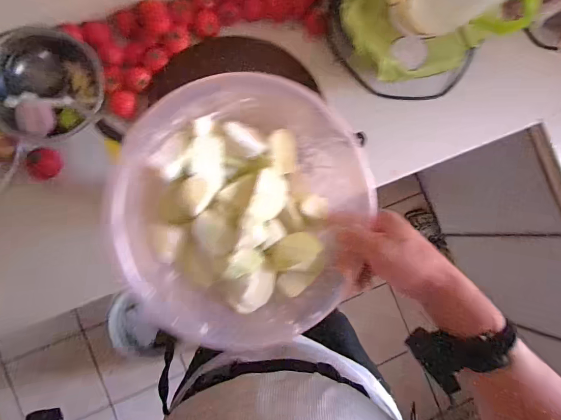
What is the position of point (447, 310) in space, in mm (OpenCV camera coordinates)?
(181, 109, 382)

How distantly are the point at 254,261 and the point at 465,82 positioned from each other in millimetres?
1375

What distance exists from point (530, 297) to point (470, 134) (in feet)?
2.17

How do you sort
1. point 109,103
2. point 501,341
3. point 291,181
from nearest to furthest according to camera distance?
point 501,341
point 291,181
point 109,103

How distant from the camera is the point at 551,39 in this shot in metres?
0.81

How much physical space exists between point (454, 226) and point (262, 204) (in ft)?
4.40

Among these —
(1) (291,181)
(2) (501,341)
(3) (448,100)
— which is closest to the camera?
(2) (501,341)

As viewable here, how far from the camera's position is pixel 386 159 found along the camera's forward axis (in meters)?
1.51

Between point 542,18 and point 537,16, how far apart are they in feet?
0.04

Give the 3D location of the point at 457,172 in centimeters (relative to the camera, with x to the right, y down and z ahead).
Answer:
(72.1, -15.4, 143.5)

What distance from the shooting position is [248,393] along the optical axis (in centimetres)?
37.3

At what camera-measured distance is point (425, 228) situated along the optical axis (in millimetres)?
1572

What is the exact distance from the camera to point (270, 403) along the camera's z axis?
0.35m

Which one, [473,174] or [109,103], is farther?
[473,174]

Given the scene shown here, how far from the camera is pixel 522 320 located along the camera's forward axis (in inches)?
50.95

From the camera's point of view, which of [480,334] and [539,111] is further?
[539,111]

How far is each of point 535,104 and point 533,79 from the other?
0.294 ft

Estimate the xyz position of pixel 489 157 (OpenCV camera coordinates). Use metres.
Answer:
(0.783, -0.197, 1.323)

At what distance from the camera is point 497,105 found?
1.35 meters

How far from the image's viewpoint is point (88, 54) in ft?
2.10

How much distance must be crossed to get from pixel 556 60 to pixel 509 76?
0.17 meters

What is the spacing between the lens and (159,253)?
404 mm

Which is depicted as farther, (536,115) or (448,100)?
(448,100)
